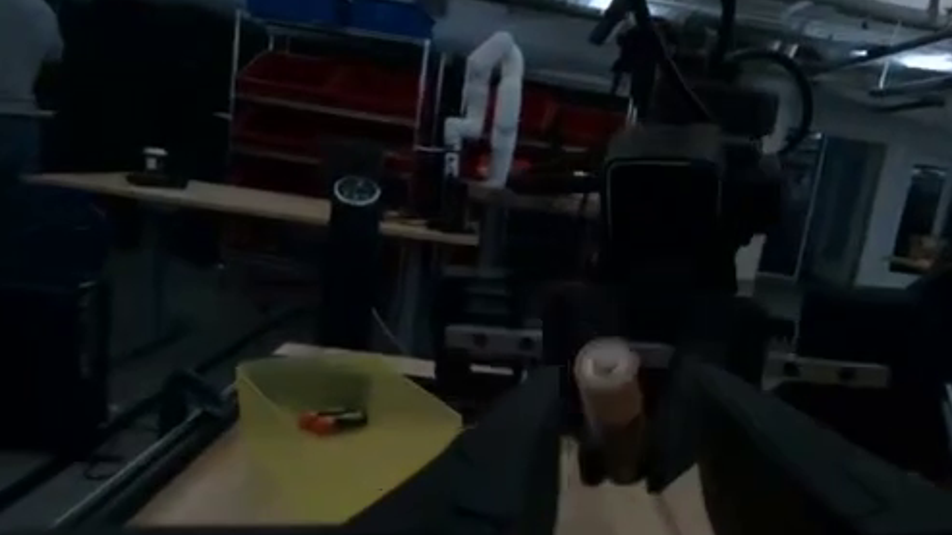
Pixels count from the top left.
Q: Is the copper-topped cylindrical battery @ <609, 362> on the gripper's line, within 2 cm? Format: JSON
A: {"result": true}
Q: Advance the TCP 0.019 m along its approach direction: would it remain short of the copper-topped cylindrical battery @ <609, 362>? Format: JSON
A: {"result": true}
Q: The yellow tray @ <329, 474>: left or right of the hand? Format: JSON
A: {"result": "left"}
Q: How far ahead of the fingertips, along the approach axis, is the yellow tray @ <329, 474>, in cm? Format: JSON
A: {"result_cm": 27}
